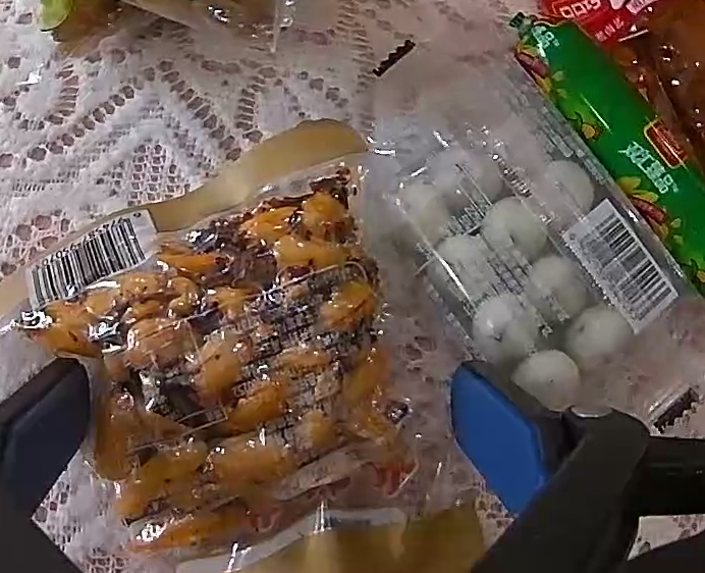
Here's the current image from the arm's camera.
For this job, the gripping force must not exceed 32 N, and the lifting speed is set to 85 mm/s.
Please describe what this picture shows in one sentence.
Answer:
The picture shows several packaged food items on a white lace cloth, including a clear pack of orange-yellow pieces and a clear pack of round white items, with black and blue gripper fingers in the foreground.
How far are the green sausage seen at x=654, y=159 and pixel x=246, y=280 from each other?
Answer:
103 millimeters.
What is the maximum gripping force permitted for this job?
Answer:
The maximum permitted gripping force is 32 N.
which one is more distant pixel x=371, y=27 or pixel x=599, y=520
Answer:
Pixel x=371, y=27.
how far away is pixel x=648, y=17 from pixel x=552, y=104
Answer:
50 millimeters.
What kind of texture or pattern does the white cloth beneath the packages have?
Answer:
The white cloth has an openwork, lace-like pattern.
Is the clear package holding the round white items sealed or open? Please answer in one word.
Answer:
Sealed
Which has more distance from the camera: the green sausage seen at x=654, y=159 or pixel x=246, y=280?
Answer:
The green sausage seen at x=654, y=159.
